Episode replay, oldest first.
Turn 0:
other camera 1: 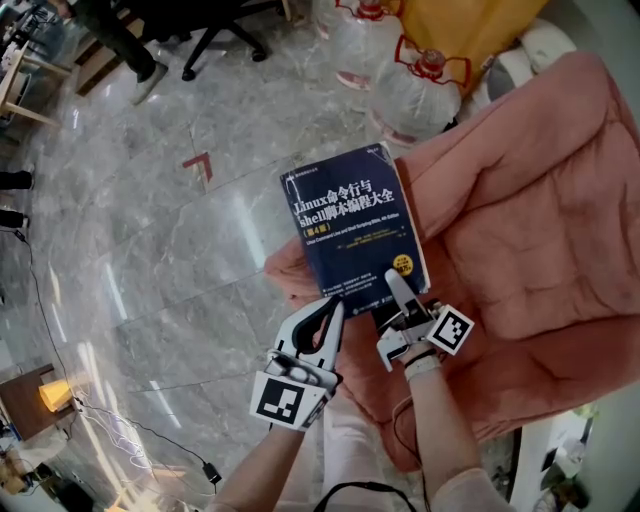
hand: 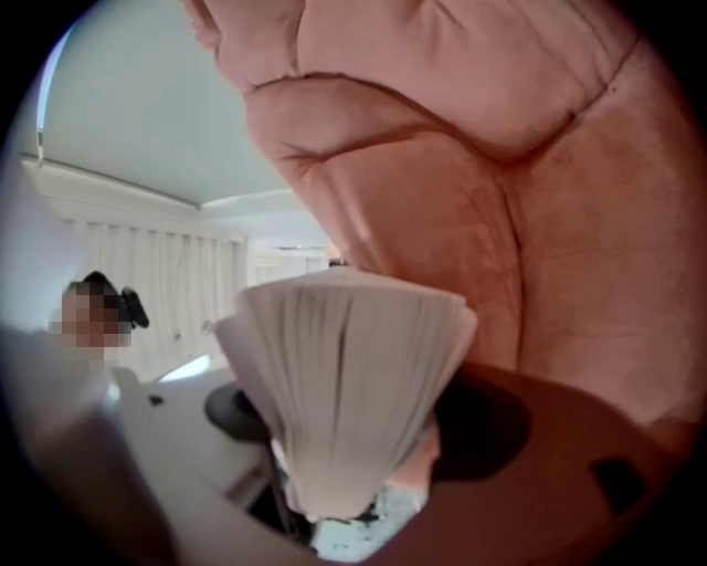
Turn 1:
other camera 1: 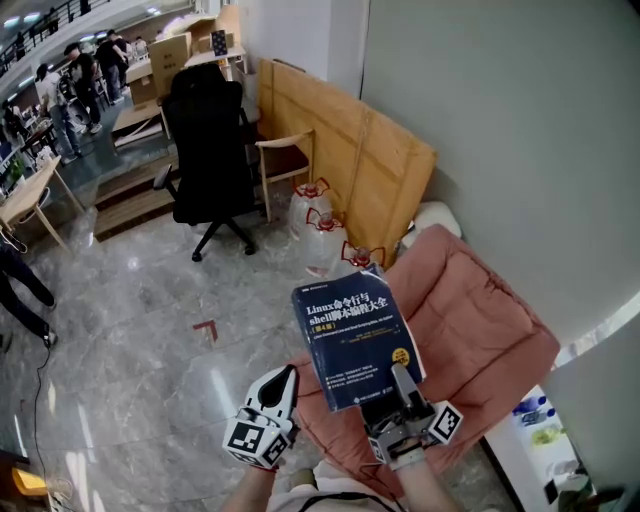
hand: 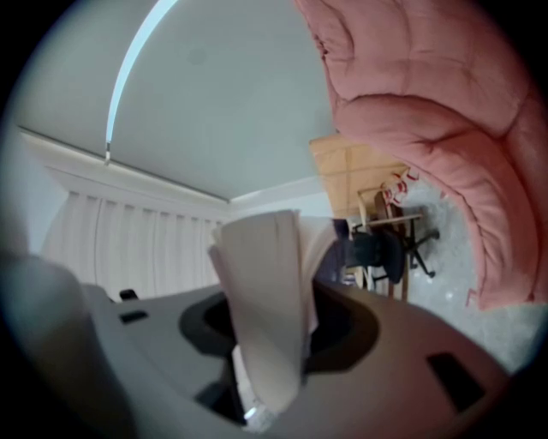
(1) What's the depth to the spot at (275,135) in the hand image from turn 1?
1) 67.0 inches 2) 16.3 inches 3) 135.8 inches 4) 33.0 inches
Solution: 4
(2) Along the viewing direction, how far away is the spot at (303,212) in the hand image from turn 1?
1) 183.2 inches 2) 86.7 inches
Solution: 2
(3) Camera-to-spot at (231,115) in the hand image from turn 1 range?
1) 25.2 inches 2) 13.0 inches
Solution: 1
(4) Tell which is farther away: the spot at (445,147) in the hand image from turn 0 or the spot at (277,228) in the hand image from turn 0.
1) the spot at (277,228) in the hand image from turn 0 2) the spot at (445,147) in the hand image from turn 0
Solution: 1
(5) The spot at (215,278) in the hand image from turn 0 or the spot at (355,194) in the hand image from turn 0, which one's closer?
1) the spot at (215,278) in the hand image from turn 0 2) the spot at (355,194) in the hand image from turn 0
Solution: 2
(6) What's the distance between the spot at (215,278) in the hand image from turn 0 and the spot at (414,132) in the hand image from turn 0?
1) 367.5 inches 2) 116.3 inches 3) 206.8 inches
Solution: 2
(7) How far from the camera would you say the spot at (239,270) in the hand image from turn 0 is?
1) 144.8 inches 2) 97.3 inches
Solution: 2
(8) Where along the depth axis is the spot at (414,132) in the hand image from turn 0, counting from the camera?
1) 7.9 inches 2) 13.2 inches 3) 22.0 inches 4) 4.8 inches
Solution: 4
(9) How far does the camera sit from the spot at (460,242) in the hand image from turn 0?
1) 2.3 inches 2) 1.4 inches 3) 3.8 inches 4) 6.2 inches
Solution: 3
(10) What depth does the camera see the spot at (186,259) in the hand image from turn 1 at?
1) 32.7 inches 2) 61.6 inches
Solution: 2
